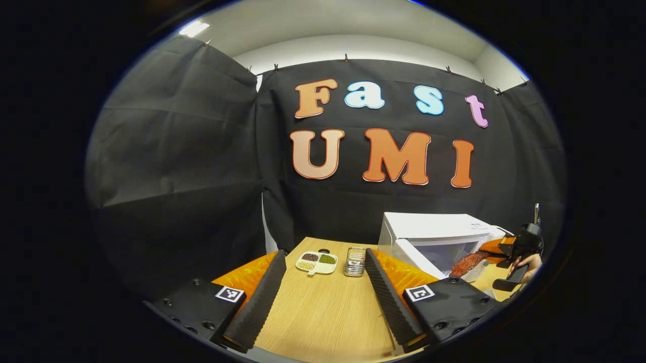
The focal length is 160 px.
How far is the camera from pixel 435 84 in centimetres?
67.0

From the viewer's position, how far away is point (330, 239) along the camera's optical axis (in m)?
0.945

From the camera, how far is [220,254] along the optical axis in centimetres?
63.2

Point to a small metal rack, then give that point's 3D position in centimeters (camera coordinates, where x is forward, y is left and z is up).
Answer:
(355, 261), at (55.7, -12.7, -34.2)

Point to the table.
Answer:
(323, 313)

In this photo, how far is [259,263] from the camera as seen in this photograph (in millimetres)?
113

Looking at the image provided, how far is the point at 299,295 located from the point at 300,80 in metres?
1.325

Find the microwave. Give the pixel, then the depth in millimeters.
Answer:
(434,234), 343 millimeters

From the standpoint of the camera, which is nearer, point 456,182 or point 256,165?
point 456,182

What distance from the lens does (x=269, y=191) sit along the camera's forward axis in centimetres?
103.5

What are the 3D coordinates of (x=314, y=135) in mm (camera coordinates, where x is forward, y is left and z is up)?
(902, 45, 321)

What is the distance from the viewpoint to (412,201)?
2.525ft

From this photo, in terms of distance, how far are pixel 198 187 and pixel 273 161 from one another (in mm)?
537

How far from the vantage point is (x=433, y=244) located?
336 millimetres

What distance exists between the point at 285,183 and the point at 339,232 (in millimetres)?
486

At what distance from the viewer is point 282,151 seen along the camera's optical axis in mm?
1007

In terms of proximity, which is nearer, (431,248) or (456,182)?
(431,248)

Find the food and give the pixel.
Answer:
(469,262)

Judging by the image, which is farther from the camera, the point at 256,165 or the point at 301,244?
the point at 256,165

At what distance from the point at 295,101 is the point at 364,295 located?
3.927ft

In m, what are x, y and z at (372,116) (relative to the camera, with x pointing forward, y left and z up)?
(0.806, -0.280, 0.437)
